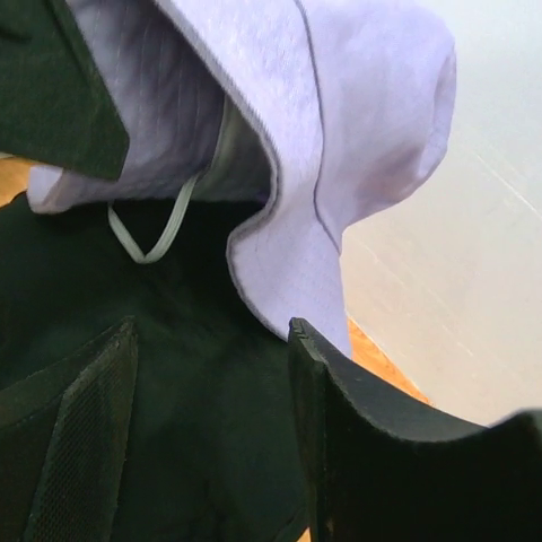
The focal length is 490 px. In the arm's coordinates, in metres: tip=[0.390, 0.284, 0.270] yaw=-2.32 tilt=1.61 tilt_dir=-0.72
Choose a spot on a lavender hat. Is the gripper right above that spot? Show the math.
Lavender hat: at (282, 96)
Going straight down, the gripper lands at: (195, 351)
Gap right in the image ≈ -0.015 m (measured in the arm's xy plane; from this camera angle, the point appears right of the landing spot)
Gap up in the image ≈ 0.025 m
Image right, in the arm's axes = (cos(yaw), sin(yaw)) = (cos(-2.32), sin(-2.32)) = (-0.681, -0.732)
Image up, in the arm's axes = (-sin(yaw), cos(yaw)) = (0.732, -0.681)
Move = gap right · image right + gap up · image up = -0.015 · (-0.681, -0.732) + 0.025 · (0.732, -0.681) = (0.029, -0.006) m
Goal = tip + move = (0.390, 0.284) + (0.029, -0.006) = (0.419, 0.278) m
Length of the move = √(0.029² + (-0.006)²) = 0.030 m
Lined up (within 0.02 m)? 0.030 ≥ 0.02, so no
